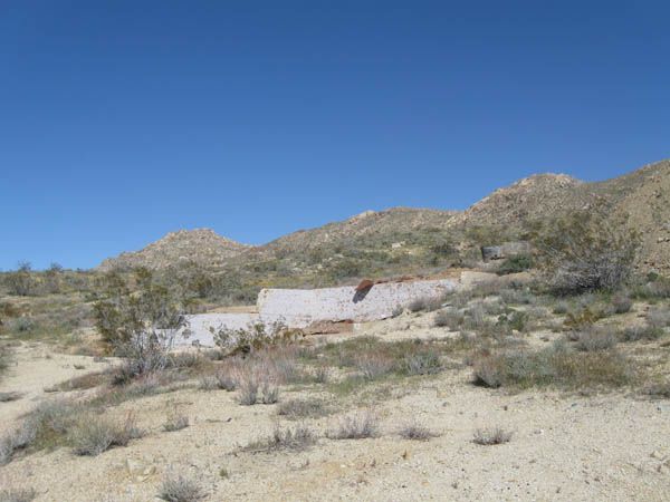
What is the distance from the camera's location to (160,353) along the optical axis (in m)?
12.9

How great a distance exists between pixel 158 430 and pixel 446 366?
17.0 ft

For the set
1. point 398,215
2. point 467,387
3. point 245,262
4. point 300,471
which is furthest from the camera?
point 398,215

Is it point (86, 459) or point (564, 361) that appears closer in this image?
point (86, 459)

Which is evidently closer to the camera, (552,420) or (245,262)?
(552,420)

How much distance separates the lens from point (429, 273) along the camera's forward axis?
22812mm

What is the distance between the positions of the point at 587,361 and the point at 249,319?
1226 cm

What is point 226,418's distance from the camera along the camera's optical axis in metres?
8.20

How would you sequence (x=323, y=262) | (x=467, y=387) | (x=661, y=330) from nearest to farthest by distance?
(x=467, y=387) → (x=661, y=330) → (x=323, y=262)

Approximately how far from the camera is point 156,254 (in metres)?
70.6

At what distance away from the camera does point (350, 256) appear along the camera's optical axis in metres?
39.5

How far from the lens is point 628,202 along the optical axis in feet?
80.7

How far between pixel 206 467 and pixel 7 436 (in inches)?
150

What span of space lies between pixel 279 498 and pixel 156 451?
93.9 inches

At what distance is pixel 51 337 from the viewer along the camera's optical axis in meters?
20.8

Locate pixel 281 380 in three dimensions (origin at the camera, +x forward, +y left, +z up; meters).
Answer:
(10.42, 0.96, -2.36)

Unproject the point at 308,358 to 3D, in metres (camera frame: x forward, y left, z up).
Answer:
(13.01, 0.59, -2.44)

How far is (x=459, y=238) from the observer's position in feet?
139

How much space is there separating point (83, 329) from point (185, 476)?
17856 millimetres

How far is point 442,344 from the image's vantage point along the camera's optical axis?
12859 millimetres

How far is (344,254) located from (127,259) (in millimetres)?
40120

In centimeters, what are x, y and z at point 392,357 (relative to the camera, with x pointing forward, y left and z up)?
(1162, -116, -216)

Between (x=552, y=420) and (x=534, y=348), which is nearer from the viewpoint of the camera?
(x=552, y=420)
